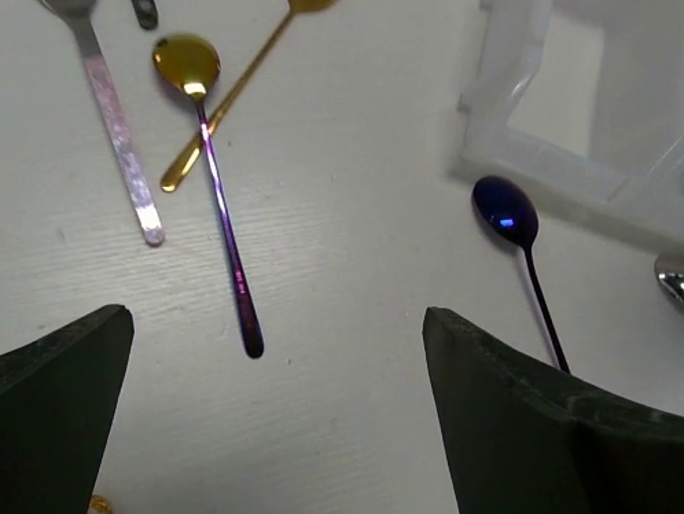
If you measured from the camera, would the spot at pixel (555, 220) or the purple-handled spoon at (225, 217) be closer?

purple-handled spoon at (225, 217)

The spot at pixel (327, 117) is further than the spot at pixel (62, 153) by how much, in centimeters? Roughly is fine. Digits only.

6

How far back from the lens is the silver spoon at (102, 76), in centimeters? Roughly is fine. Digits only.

31

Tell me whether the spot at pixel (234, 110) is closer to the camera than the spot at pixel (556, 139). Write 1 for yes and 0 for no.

1

